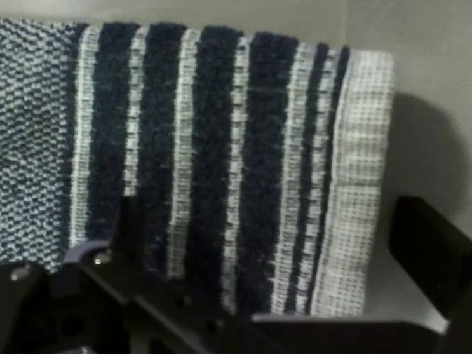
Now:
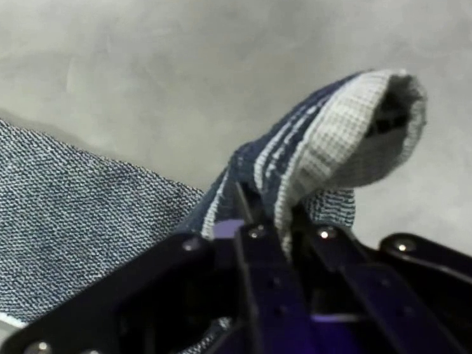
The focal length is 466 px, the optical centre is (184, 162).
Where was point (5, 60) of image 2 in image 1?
out of view
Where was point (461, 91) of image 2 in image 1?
out of view
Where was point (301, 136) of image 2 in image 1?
moved
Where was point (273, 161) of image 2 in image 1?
moved
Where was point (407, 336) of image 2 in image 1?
on the gripper
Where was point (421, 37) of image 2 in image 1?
out of view
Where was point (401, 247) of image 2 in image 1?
on the gripper
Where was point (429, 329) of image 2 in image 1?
on the gripper
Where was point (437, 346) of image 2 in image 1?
on the gripper
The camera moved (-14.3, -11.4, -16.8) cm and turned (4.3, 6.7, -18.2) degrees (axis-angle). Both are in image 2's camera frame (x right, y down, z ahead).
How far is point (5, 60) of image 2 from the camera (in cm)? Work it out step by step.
In image 1: out of view, so can't triangulate
Estimated depth ≈ 39.5 cm
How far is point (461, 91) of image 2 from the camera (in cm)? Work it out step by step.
In image 1: out of view, so can't triangulate
Estimated depth ≈ 34.6 cm
